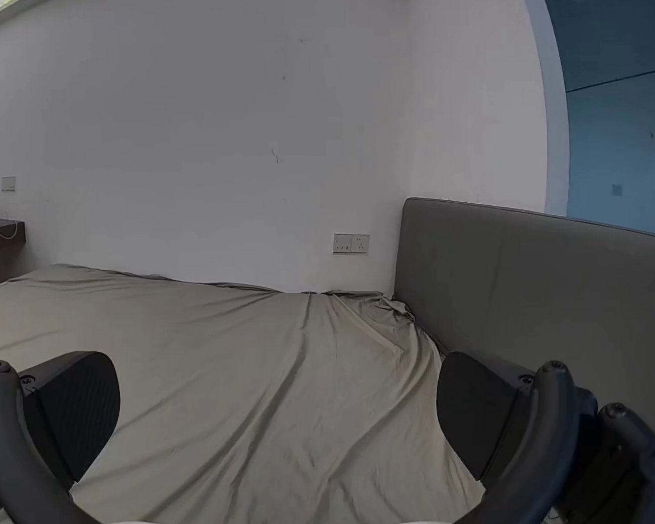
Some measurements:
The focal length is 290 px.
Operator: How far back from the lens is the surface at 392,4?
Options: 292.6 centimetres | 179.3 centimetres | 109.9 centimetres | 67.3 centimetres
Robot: 109.9 centimetres
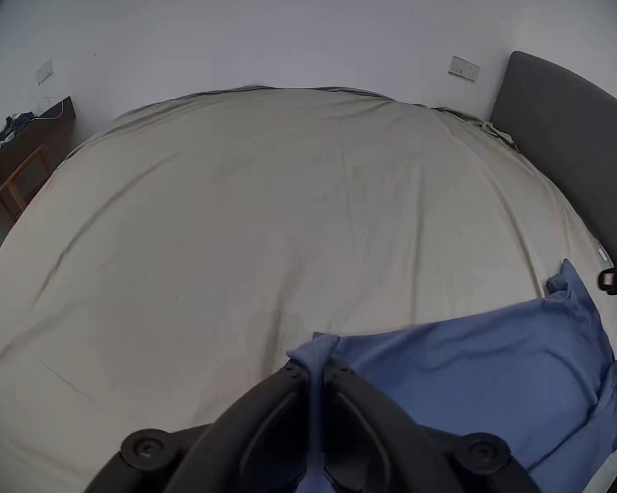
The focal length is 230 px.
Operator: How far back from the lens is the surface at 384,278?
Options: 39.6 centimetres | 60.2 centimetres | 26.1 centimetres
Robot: 26.1 centimetres
